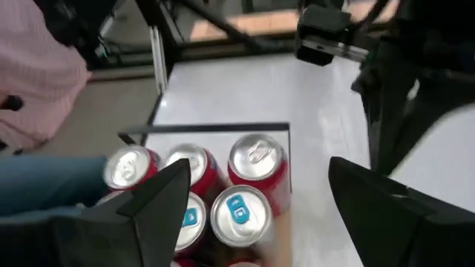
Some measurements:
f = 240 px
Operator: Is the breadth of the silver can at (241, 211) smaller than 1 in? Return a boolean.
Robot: False
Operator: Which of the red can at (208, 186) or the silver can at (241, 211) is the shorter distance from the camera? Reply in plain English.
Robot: The silver can is in front.
